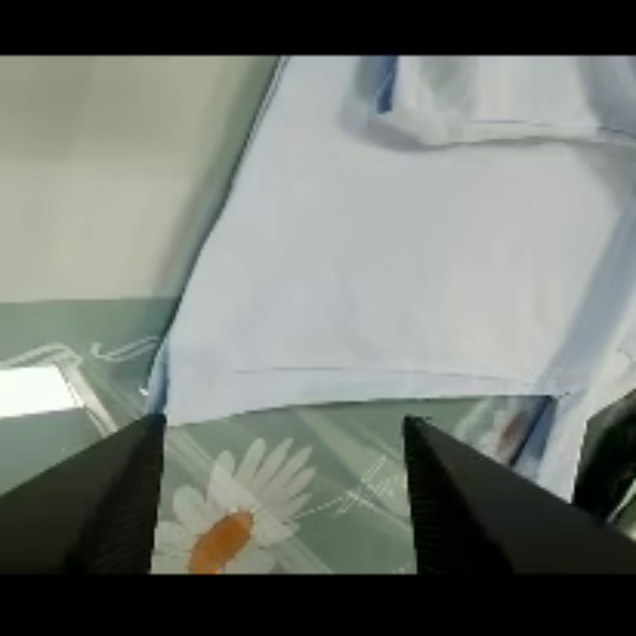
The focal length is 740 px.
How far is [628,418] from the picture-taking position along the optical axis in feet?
2.692

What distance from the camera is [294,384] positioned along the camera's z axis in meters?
0.322

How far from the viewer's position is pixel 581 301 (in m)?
0.533

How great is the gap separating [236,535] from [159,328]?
0.470ft

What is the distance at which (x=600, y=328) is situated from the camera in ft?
1.849

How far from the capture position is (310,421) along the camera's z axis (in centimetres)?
34.7

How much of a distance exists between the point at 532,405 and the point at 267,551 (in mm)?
267

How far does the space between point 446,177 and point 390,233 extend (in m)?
0.038

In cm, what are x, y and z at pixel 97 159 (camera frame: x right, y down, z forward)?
(-6.0, -4.4, 20.1)

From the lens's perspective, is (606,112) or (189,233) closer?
(189,233)

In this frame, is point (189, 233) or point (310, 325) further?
point (310, 325)

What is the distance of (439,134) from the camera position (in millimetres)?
310

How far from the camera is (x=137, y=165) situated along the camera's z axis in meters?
0.211

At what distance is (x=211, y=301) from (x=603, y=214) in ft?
1.051

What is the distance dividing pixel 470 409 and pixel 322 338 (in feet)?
0.633

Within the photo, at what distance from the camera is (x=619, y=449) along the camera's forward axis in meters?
0.867

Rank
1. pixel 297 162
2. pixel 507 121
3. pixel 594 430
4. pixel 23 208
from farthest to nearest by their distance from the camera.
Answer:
1. pixel 594 430
2. pixel 507 121
3. pixel 297 162
4. pixel 23 208

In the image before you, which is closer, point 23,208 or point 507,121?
point 23,208

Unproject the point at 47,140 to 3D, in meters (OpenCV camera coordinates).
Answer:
(-0.069, -0.046, 0.189)

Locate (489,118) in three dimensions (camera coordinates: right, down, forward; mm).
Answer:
(76, -88, 331)

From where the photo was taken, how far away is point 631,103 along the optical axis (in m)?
0.426

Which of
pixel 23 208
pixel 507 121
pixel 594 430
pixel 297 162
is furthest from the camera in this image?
pixel 594 430

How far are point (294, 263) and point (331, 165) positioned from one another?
39 millimetres
